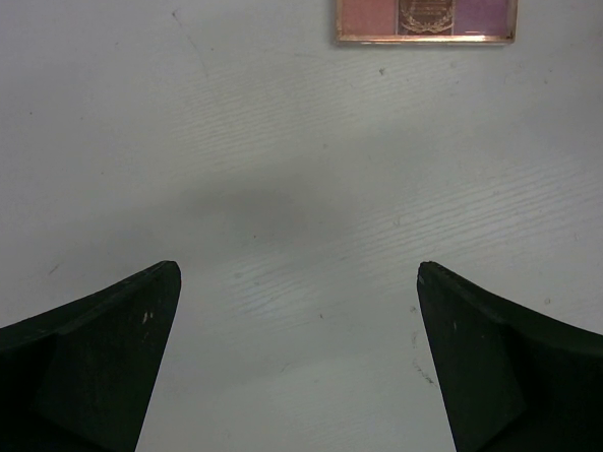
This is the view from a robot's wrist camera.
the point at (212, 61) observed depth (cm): 23.3
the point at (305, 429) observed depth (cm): 28.1
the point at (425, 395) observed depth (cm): 27.6
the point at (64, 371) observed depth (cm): 8.4
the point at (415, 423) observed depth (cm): 28.0
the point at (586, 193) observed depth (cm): 24.8
